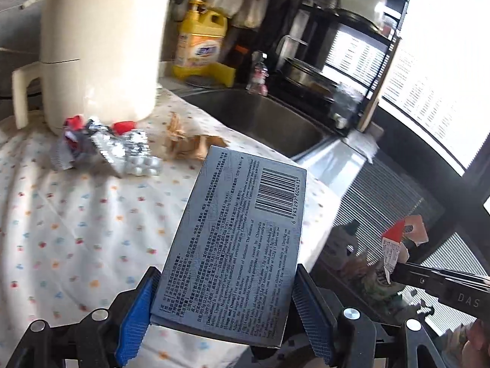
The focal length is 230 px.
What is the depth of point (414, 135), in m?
0.570
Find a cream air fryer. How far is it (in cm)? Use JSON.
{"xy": [101, 44], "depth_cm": 21.6}
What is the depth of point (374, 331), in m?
0.058
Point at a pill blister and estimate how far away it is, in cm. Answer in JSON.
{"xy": [142, 164], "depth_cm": 26.6}
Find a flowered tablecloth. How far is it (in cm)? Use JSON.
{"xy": [37, 240], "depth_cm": 18.5}
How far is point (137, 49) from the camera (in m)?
0.261
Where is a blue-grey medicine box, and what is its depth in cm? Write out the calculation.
Location: (240, 240)
Edges: (176, 233), (297, 262)
Size in pixels = √((297 - 176)² + (262 - 233)²) = 124 px
True size ≈ 6.1 cm
Distance = focal length × true size / size in pixels = 230 × 6.1 / 124 = 11.3 cm
